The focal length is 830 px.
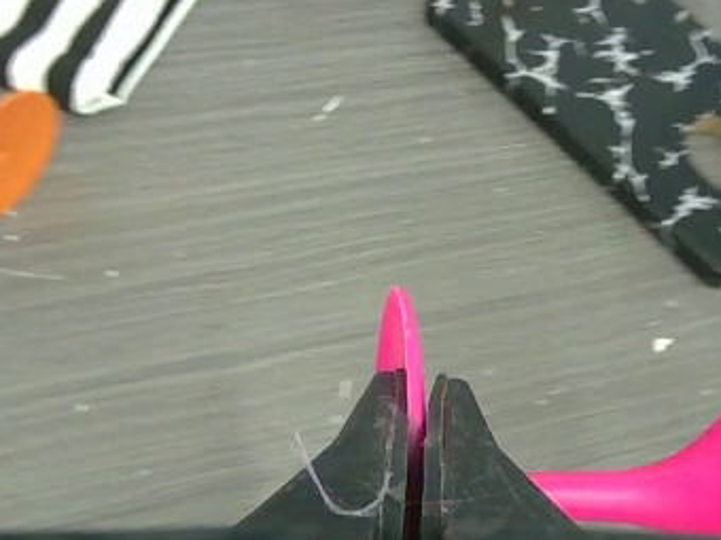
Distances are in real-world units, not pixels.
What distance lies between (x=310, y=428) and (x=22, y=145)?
208 mm

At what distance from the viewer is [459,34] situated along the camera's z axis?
522mm

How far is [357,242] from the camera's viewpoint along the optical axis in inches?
18.62

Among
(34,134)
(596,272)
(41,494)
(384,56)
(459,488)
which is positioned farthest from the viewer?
(384,56)

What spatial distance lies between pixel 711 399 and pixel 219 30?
0.36 m

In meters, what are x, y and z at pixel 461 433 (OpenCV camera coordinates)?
(0.014, 0.022, 0.111)

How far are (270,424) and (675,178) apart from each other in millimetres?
278

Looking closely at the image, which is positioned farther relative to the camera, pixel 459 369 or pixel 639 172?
pixel 639 172

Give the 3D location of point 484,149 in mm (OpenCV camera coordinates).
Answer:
(76, -74, 507)

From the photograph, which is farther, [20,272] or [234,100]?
[234,100]

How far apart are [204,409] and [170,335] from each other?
4.4 centimetres

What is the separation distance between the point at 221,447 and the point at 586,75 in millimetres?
312

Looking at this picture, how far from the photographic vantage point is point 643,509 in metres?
0.15

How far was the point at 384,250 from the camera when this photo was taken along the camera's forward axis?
1.550ft

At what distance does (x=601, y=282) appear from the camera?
1.569ft

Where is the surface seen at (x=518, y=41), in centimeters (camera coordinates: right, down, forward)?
(9.9, -14.3, 51.8)

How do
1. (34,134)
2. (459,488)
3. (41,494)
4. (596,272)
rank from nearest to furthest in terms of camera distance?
(459,488) → (41,494) → (34,134) → (596,272)

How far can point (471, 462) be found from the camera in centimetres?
9.9

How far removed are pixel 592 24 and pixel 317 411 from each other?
12.01 inches

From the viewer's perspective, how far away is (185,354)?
437 mm

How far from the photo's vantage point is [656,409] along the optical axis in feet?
1.48

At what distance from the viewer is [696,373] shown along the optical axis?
46.2 cm
